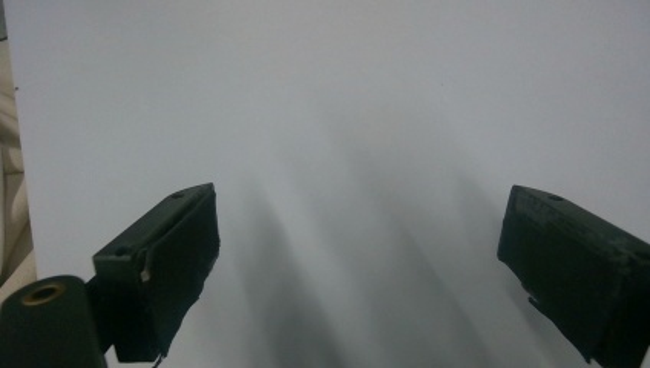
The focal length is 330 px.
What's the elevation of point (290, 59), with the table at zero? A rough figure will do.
Its height is 0 mm.
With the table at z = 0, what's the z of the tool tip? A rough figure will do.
The drop is 22 mm.
